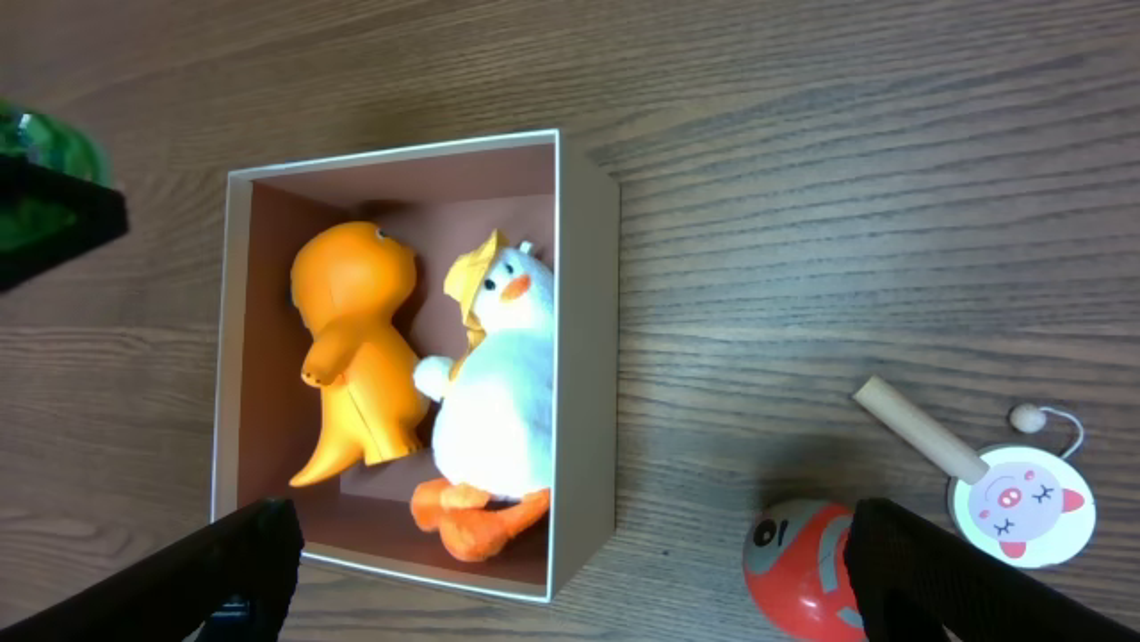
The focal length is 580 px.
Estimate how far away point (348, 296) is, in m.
0.31
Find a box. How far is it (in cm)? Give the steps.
Location: (588, 357)
Endpoints: (411, 579), (421, 144)
Apparent size = sqrt((421 - 411)^2 + (579 - 144)^2) = 435 px
Real size: about 19.5 cm
Depth = focal length * real size / apparent size = 580 * 19.5 / 435 = 26.0 cm
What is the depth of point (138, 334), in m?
0.46
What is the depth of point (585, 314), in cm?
26.5
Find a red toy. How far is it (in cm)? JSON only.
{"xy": [811, 562], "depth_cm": 22.4}
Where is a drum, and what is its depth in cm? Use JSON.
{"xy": [1016, 503], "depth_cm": 23.9}
